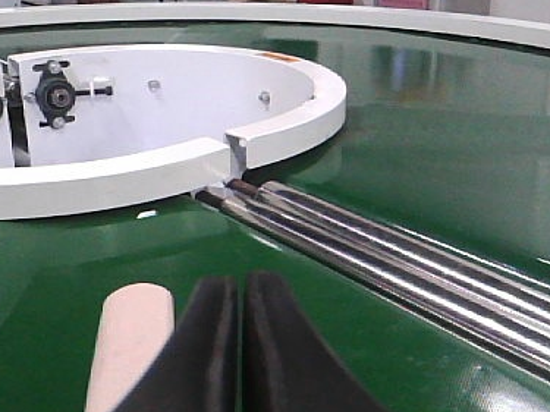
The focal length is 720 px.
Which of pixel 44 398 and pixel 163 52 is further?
pixel 163 52

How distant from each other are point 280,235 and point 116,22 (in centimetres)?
124.4

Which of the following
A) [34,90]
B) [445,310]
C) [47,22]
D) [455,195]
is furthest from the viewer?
[47,22]

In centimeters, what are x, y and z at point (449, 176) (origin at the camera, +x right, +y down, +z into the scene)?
(17.0, -2.9, 71.9)

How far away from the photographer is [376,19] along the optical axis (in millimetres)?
1539

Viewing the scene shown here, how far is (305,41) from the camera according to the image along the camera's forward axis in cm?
141.3

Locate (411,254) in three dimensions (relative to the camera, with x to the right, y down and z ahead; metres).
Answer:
(0.103, 0.036, 0.563)

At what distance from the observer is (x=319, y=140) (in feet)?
2.536

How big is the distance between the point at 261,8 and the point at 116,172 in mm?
1123

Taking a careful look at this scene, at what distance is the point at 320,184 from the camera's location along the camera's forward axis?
0.710 m

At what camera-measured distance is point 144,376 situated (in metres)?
0.085

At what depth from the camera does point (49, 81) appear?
1.074 meters

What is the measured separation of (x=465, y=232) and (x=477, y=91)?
1.543 ft

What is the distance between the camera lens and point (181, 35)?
1.508 meters

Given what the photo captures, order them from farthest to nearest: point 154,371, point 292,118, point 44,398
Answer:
point 292,118 > point 44,398 > point 154,371

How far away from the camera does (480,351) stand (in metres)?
0.448

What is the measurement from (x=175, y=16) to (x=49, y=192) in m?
1.181

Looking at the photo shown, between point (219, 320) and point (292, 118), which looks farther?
point (292, 118)

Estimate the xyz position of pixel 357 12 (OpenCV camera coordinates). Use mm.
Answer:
(179, -421, 1560)

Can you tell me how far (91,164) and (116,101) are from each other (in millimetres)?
528

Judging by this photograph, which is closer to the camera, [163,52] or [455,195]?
[455,195]

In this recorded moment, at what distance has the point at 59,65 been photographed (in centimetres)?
108.5

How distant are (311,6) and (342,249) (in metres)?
1.193
